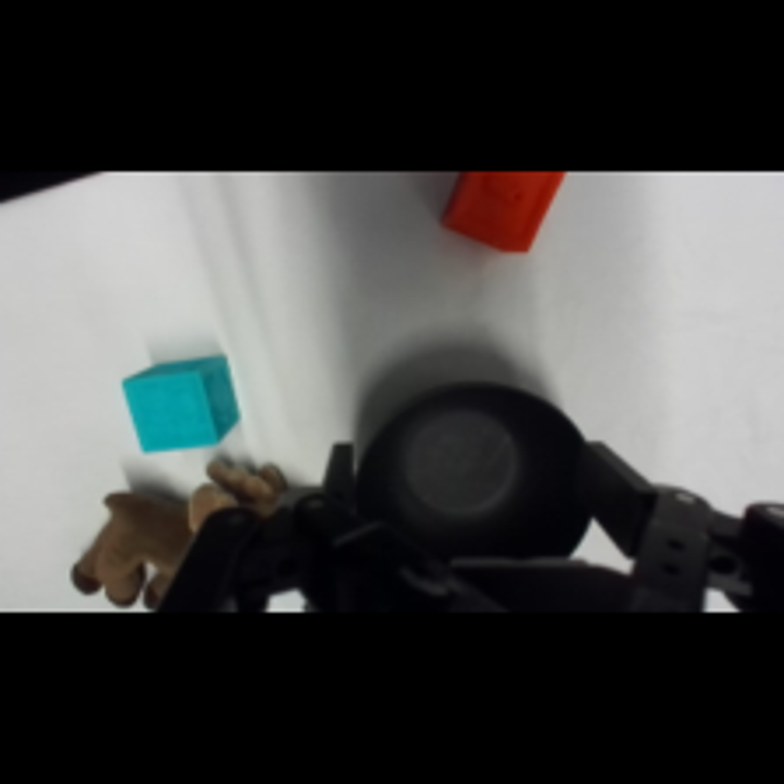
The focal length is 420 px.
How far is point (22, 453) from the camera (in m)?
0.362
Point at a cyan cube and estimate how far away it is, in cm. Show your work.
Pixel: (176, 407)
Edge pixels: (175, 367), (189, 446)
Size in pixels = √((189 − 175)² + (446 − 367)²) = 80 px
Physical size ≈ 5.8 cm
Distance = focal length × physical size / size in pixels = 420 × 5.8 / 80 = 30.4 cm
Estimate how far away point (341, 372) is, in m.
0.342
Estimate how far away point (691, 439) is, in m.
0.357
